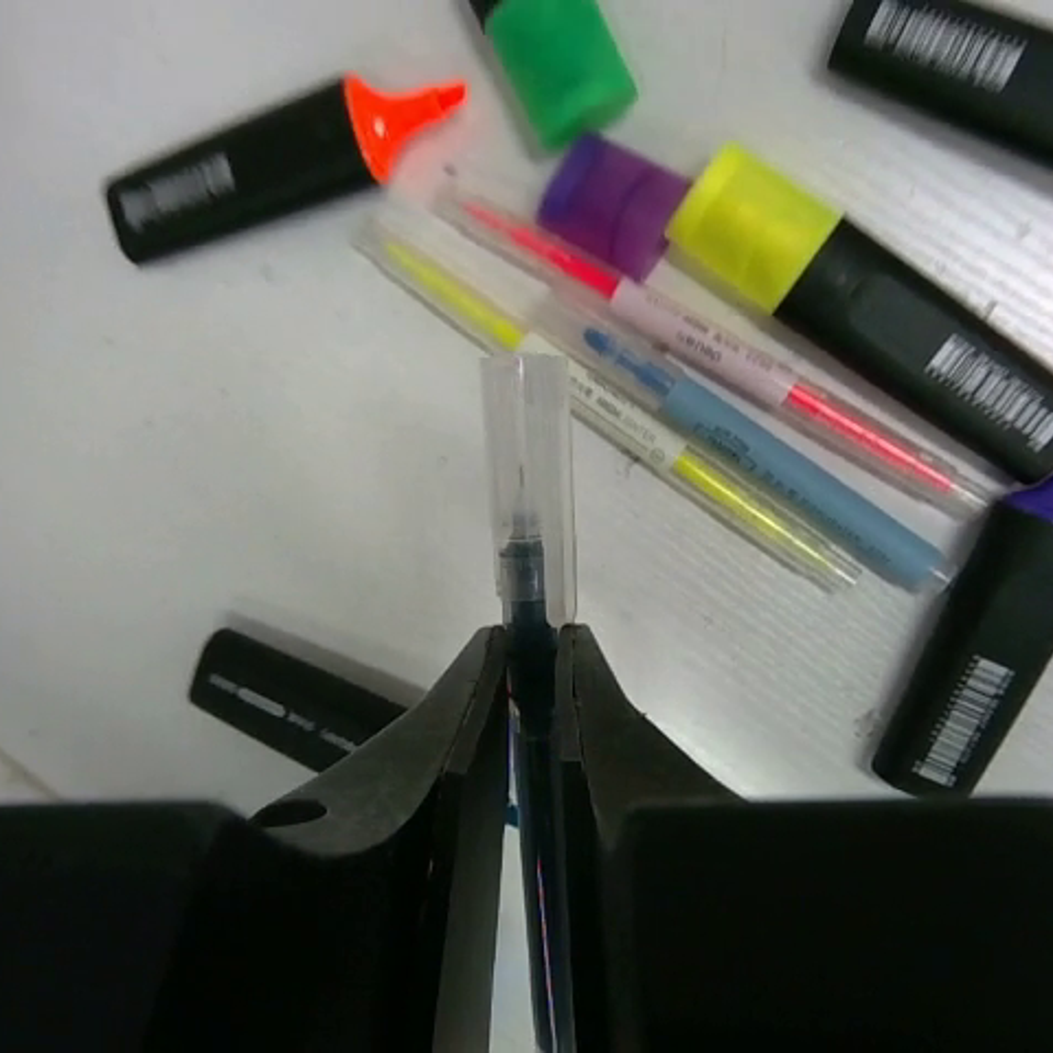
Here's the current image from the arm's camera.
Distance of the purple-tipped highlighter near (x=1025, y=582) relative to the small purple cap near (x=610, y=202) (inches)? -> Around 5.1 inches.
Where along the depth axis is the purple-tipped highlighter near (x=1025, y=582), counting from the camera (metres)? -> Around 0.196 metres.
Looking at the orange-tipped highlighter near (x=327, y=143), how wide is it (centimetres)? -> Around 2.4 centimetres.
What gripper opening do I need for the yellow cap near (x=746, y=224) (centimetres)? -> Around 3.1 centimetres.
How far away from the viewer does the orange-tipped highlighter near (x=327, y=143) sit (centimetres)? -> Around 20.9 centimetres.
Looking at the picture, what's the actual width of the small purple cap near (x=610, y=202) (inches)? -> Around 1.1 inches.
